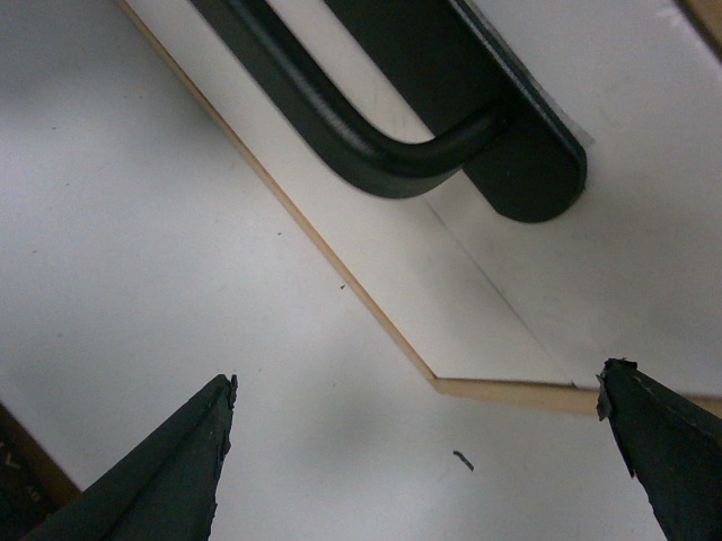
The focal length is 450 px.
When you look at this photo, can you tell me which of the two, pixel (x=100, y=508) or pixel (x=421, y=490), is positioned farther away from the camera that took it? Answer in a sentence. Of the pair pixel (x=100, y=508) and pixel (x=421, y=490), the one farther out is pixel (x=421, y=490).
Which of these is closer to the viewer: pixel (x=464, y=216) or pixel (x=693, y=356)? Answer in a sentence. Between pixel (x=464, y=216) and pixel (x=693, y=356), the one that comes first in depth is pixel (x=693, y=356).
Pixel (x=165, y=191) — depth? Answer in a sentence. The distance from the camera to pixel (x=165, y=191) comes out to 0.233 metres.
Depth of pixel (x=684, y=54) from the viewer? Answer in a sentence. In camera coordinates, pixel (x=684, y=54) has a depth of 0.063 metres.
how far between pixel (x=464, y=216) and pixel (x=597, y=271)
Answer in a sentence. The distance of pixel (x=464, y=216) from pixel (x=597, y=271) is about 0.039 metres.
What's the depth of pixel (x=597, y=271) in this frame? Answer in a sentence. In camera coordinates, pixel (x=597, y=271) has a depth of 0.101 metres.
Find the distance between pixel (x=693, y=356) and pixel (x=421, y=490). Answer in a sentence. The Euclidean distance from pixel (x=693, y=356) to pixel (x=421, y=490) measures 0.178 metres.
